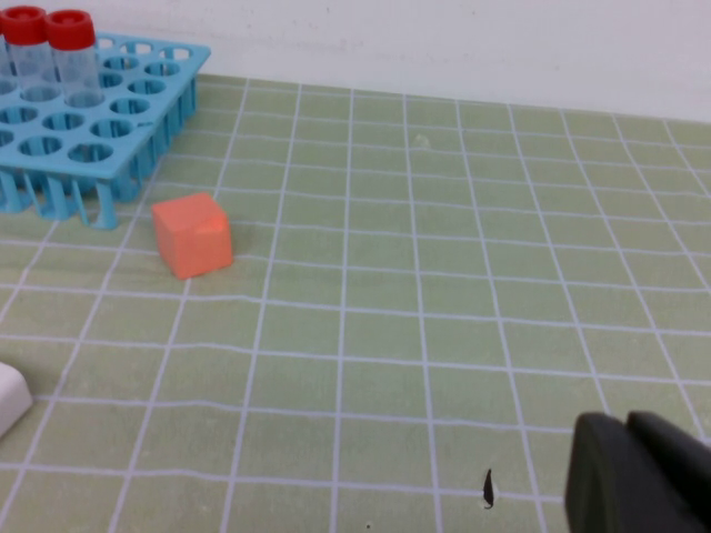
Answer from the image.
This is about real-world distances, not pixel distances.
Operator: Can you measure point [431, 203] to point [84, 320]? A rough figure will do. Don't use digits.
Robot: Two hundred sixty-one millimetres
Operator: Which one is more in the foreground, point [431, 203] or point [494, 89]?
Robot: Point [431, 203]
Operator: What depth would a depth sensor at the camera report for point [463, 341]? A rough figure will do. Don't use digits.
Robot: Four hundred five millimetres
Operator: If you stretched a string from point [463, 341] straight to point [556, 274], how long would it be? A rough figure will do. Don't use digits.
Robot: One hundred millimetres
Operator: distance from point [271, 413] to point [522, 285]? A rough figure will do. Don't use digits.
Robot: One hundred ninety-five millimetres
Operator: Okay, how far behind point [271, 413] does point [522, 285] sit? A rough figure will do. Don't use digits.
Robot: Ninety-seven millimetres
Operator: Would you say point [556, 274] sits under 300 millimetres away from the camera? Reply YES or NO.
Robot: NO
